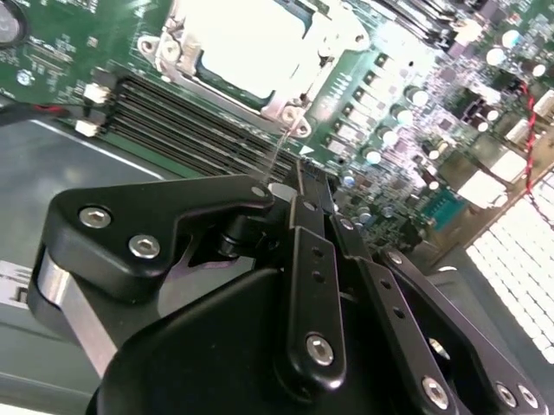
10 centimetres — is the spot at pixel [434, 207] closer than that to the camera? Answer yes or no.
No
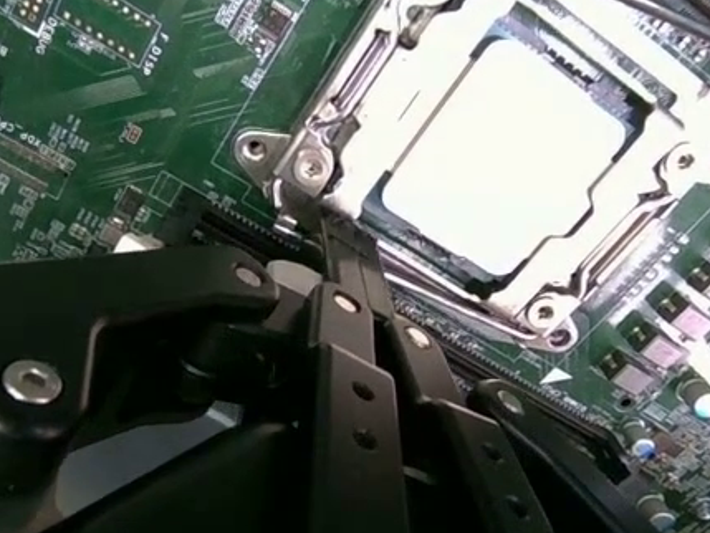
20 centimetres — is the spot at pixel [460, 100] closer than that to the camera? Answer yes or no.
Yes
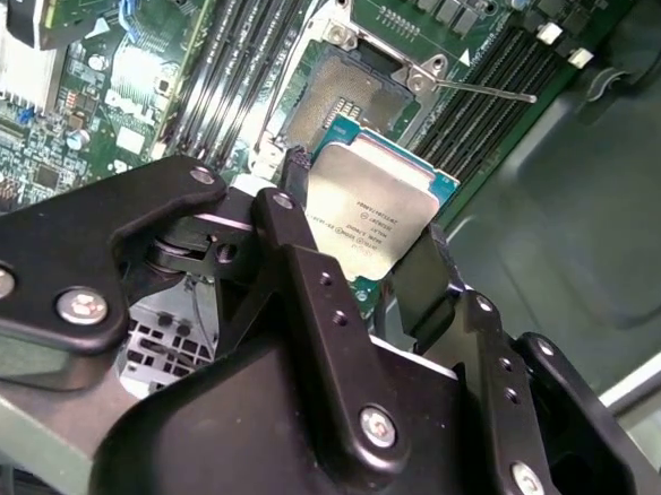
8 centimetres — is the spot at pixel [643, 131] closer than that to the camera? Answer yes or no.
No
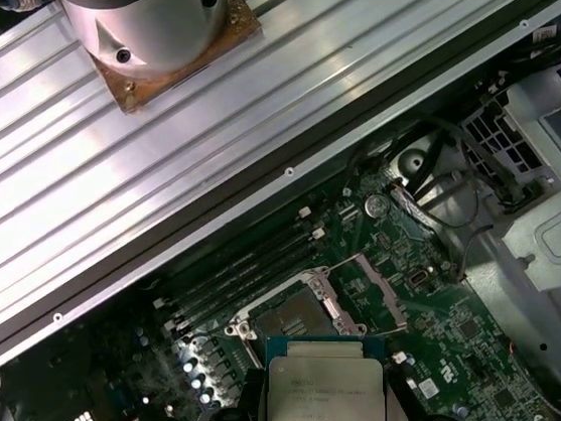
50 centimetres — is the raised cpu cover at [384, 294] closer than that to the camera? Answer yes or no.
Yes
